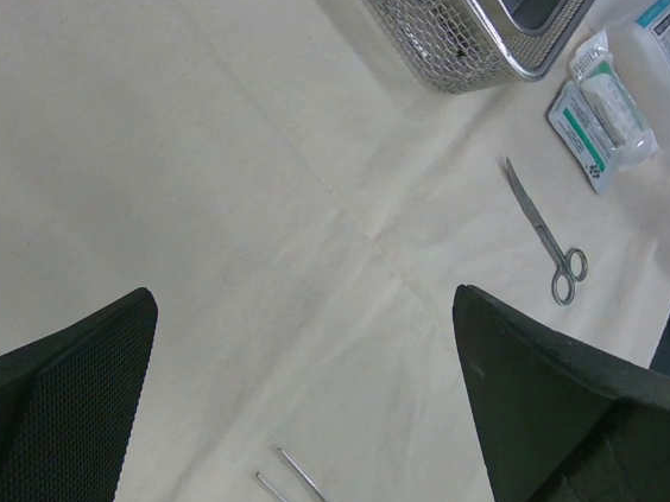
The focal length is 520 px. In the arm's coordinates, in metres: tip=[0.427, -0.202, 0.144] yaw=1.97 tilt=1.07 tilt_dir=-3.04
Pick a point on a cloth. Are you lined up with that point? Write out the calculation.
Cloth: pixel (101, 120)
Where the gripper would land if lowered vertically: (187, 297)
Error right in the image ≈ -0.045 m
Error up in the image ≈ 0.082 m
Image right, in the arm's axes = (cos(yaw), sin(yaw)) = (cos(1.97), sin(1.97)) = (-0.389, 0.921)
Image up, in the arm's axes = (-sin(yaw), cos(yaw)) = (-0.921, -0.389)
Move = error right * image right + error up * image up = -0.045 * (-0.389, 0.921) + 0.082 * (-0.921, -0.389) = (-0.058, -0.073) m
Target = tip + move = (0.427, -0.202) + (-0.058, -0.073) = (0.369, -0.275) m
Length of the move = sqrt((-0.058)^2 + (-0.073)^2) = 0.093 m
Lined up (within 0.02 m)? 0.093 >= 0.02, so no
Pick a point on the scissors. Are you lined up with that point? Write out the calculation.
Scissors: pixel (563, 259)
Where the gripper would land if lowered vertically: (187, 297)
Error right in the image ≈ 0.310 m
Error up in the image ≈ 0.031 m
Image right, in the arm's axes = (cos(yaw), sin(yaw)) = (cos(1.97), sin(1.97)) = (-0.389, 0.921)
Image up, in the arm's axes = (-sin(yaw), cos(yaw)) = (-0.921, -0.389)
Move = error right * image right + error up * image up = 0.310 * (-0.389, 0.921) + 0.031 * (-0.921, -0.389) = (-0.149, 0.273) m
Target = tip + move = (0.427, -0.202) + (-0.149, 0.273) = (0.278, 0.071) m
Length of the move = sqrt((-0.149)^2 + 0.273^2) = 0.311 m
Lined up (within 0.02 m)? 0.311 >= 0.02, so no
